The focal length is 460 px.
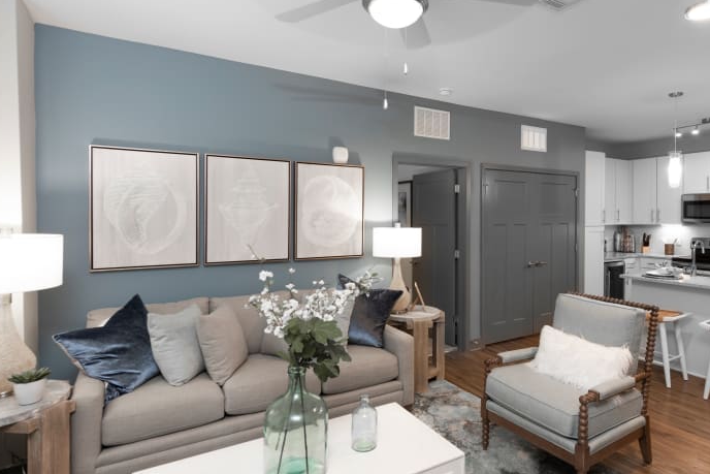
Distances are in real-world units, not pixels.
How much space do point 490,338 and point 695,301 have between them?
6.74 feet

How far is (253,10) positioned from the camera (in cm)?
291

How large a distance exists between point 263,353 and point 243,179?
4.44 feet

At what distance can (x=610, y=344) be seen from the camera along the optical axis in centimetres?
247

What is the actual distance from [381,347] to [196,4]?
7.98ft

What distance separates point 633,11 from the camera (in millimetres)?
2598

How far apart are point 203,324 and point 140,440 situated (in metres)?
0.67

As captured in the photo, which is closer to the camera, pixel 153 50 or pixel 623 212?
pixel 153 50

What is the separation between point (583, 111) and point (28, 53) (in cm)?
475

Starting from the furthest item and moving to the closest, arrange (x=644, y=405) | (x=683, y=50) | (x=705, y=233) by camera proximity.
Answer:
(x=705, y=233) > (x=683, y=50) > (x=644, y=405)

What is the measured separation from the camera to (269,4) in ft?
9.23

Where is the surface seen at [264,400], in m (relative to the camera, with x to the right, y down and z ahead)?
(-0.51, 0.97, 2.75)

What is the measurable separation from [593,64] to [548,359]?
2337mm

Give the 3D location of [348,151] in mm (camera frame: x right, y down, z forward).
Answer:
(-31, -742, 4228)

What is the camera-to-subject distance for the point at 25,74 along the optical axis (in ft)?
9.98

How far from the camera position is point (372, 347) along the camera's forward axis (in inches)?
133

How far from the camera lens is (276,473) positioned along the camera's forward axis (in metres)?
1.74

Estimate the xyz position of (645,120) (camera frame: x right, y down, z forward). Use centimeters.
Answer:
(344, -138, 519)

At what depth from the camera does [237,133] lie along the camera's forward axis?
3.83 m

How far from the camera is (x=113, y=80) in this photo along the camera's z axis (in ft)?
11.3

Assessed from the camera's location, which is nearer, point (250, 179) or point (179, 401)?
point (179, 401)

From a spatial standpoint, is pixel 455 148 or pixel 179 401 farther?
pixel 455 148

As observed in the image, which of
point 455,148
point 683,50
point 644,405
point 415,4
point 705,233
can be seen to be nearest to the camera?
point 415,4
